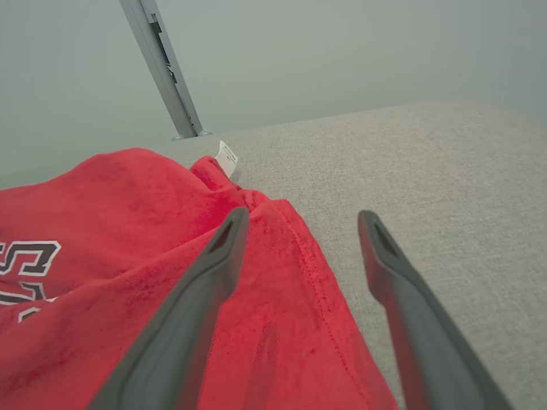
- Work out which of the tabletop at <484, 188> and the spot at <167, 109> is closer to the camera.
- the tabletop at <484, 188>
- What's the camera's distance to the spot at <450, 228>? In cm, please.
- 19.0 cm
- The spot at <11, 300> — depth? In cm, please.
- 19.4 cm
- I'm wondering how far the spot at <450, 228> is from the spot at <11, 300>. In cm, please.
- 30.4 cm
